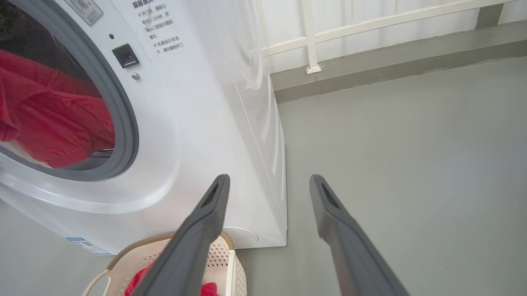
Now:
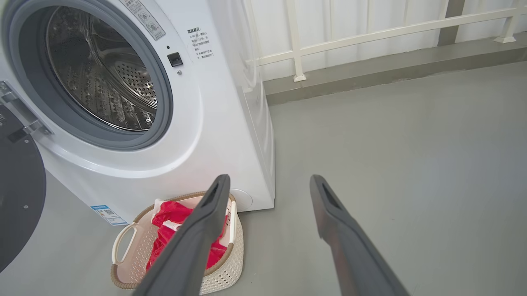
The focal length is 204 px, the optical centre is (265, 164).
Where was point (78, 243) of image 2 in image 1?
[61, 273]
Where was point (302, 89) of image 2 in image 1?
[317, 82]
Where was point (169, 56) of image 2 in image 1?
[115, 51]
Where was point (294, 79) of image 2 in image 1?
[308, 70]
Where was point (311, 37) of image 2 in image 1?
[326, 20]
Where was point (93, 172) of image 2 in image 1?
[55, 204]
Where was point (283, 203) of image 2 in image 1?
[297, 237]
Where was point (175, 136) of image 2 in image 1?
[147, 163]
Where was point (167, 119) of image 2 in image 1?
[133, 141]
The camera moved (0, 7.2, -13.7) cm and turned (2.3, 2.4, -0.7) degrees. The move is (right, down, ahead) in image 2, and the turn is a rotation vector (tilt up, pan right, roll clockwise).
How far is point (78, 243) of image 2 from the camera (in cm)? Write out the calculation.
Same point in image 1: (61, 273)
Lens distortion: too large to triangulate
Depth ≈ 67.9 cm
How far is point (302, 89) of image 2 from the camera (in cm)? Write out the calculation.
Same point in image 1: (317, 82)
Lens distortion: small
Corrected for the turn = (317, 82) rotated by (-2.3, -2.4, 0.7) degrees = (308, 93)
Shift in x = 308 − 302 = 6 px, too small to triangulate
Depth ≈ 110.1 cm
